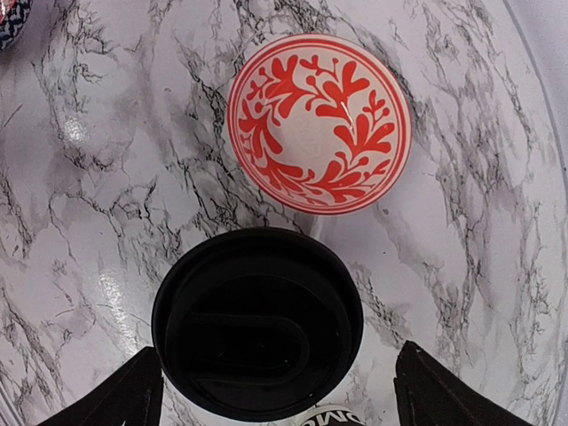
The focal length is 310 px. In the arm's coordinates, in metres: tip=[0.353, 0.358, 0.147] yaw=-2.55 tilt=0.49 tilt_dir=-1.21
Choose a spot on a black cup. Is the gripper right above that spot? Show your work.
Black cup: pixel (257, 315)
Where the gripper would land: (275, 350)
Gap right in the image ≈ -0.007 m
Gap up in the image ≈ 0.015 m
Image right, in the arm's axes = (cos(yaw), sin(yaw)) = (cos(-2.55), sin(-2.55)) = (-0.830, -0.558)
Image up, in the arm's axes = (-sin(yaw), cos(yaw)) = (0.558, -0.830)
Move = gap right × image right + gap up × image up = -0.007 × (-0.830, -0.558) + 0.015 × (0.558, -0.830) = (0.014, -0.009) m
New position = tip + move = (0.353, 0.358) + (0.014, -0.009) = (0.367, 0.349) m
Distance to move = √(0.014² + (-0.009)²) = 0.017 m
Lined up (within 0.02 m)? 0.017 < 0.02, so yes
